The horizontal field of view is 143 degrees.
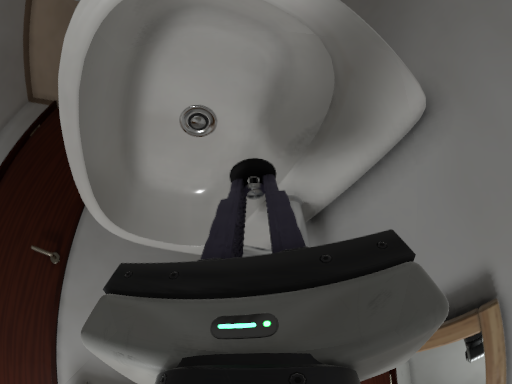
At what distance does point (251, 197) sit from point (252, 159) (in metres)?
0.036

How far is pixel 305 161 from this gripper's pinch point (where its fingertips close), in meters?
0.076

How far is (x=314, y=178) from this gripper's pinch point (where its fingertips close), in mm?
99

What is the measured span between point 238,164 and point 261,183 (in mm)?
34

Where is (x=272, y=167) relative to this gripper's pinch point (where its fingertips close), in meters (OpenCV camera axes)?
(0.017, -0.020, -0.010)

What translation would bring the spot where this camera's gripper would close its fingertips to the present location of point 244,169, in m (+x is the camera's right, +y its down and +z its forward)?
(-0.010, -0.017, -0.014)

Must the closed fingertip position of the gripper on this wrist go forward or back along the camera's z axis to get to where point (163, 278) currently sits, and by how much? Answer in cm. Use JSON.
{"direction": "back", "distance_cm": 13.7}

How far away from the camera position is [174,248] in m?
0.413

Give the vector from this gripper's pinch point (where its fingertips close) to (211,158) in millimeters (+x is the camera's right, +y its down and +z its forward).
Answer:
(-88, -63, 195)

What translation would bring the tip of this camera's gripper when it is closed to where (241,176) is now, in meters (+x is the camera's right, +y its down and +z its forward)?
(-0.013, -0.011, -0.007)

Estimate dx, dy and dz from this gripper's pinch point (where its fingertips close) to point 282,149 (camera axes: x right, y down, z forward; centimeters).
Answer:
(3.8, -5.5, 7.0)

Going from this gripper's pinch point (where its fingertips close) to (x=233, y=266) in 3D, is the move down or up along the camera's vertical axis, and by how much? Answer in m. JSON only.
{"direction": "down", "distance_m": 0.032}

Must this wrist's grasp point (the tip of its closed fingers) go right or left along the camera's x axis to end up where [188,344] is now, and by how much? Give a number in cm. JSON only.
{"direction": "left", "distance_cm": 1.7}

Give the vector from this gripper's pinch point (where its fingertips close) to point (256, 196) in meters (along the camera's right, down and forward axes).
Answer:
(0.002, 0.008, -0.011)

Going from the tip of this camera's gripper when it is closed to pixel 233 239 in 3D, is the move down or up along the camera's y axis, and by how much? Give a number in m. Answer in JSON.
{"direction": "down", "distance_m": 0.030}

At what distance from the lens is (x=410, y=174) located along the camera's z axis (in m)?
0.203

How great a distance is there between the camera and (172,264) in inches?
3.09

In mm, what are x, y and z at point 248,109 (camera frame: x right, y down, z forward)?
(-12, -137, 321)

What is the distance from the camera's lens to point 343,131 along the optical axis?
0.205m

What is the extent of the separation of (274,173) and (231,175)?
1.69 inches
